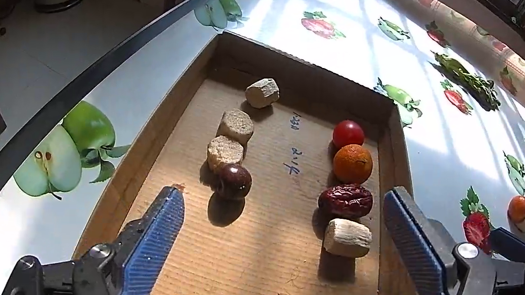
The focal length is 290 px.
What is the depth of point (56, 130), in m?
0.166
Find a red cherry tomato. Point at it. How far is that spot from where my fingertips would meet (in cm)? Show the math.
Where the fingertips would meet: at (283, 185), depth ≈ 13.1 cm
Red cherry tomato: at (347, 131), depth ≈ 26.2 cm
Forward = object depth - fingertip depth = 26.2 - 13.1 = 13.1 cm
Right of the fingertips ≈ 5.8 cm
Down from the fingertips ≈ -1.5 cm
Straight-line distance = √(forward² + right² + down²) = √(13.1² + 5.8² + (-1.5)²) = 14.4 cm
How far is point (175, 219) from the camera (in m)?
0.103
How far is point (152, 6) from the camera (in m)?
1.616
